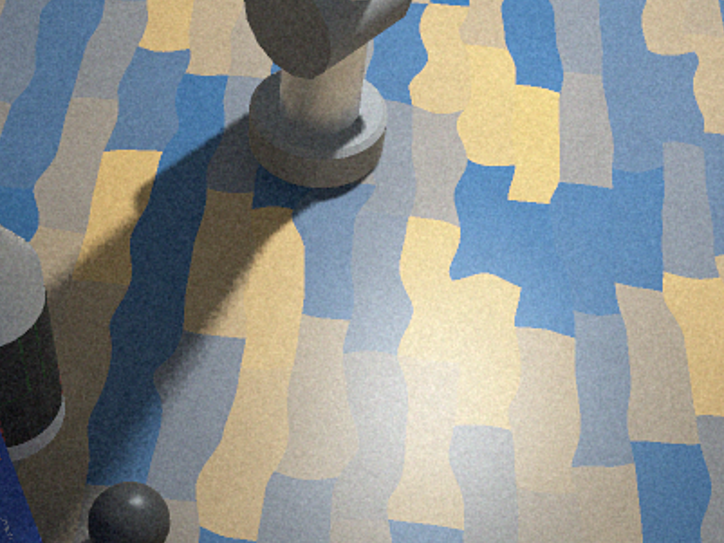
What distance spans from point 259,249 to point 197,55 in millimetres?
194

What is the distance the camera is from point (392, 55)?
936 mm

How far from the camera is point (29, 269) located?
1.986ft

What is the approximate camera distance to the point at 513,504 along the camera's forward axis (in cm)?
69.7

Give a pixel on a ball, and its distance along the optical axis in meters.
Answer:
(129, 522), 0.623 meters

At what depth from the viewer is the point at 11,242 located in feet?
1.965

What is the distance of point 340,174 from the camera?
2.718ft

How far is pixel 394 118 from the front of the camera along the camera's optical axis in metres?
0.891

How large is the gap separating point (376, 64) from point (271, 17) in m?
0.184

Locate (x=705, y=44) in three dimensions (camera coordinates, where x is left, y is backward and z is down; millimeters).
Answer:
(-273, -981, -181)

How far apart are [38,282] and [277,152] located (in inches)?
9.83

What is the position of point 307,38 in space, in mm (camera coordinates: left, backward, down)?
(33, -744, -140)

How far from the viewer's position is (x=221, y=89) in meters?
0.893

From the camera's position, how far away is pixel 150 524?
0.627 metres
